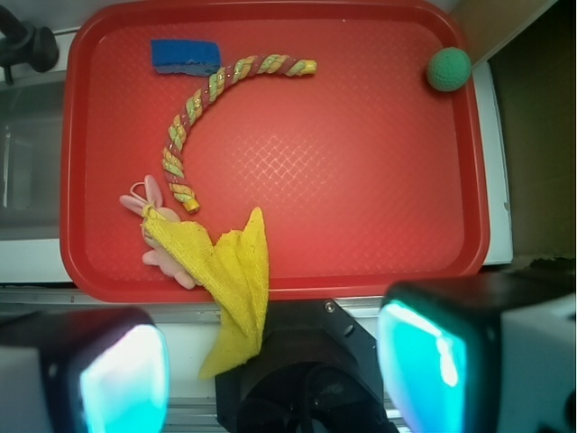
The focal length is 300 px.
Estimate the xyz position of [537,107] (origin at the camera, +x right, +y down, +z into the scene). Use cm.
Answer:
(24.6, -10.5, 25.1)

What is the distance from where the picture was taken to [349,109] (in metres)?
0.29

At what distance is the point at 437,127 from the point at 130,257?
332 mm

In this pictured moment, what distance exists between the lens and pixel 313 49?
0.29 metres

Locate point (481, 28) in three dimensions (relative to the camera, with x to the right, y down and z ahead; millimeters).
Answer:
(196, -182, 256)

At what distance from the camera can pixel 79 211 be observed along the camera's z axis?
0.28 meters

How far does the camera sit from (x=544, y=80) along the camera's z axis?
0.24m

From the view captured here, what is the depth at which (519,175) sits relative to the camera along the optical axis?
0.28 meters

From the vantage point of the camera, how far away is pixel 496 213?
0.30 m

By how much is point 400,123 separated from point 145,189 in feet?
0.85

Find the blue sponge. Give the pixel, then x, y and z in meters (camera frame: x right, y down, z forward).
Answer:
[185, 57], at (-0.086, -0.158, 0.281)

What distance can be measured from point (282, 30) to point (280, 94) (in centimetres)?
7.1

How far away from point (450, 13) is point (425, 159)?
6.39 inches

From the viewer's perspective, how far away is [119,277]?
0.927 ft

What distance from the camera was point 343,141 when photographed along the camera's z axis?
0.29m
